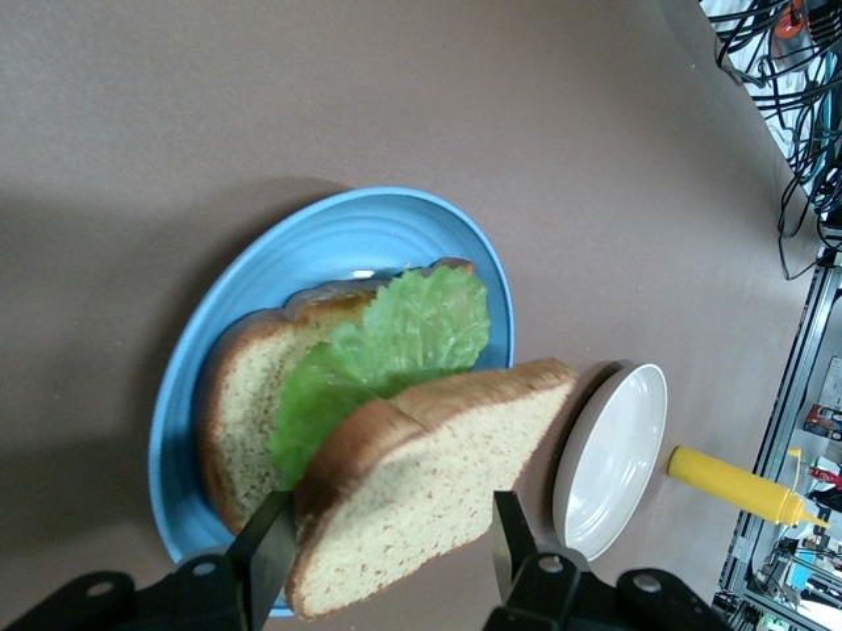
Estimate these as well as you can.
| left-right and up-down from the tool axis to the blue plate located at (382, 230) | left: 0.9 centimetres, up: 9.7 centimetres |
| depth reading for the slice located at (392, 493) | 18.3 centimetres |
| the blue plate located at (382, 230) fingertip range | 12.4 centimetres |
